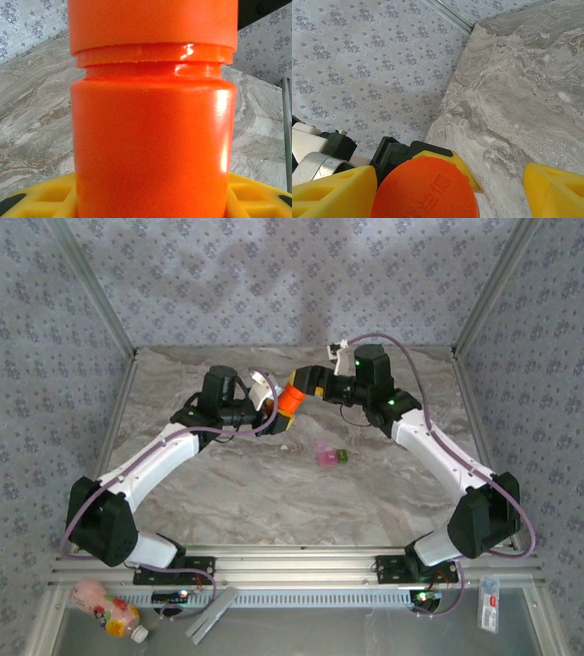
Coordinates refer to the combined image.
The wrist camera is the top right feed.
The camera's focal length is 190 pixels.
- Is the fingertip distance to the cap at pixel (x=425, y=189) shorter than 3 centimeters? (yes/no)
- yes
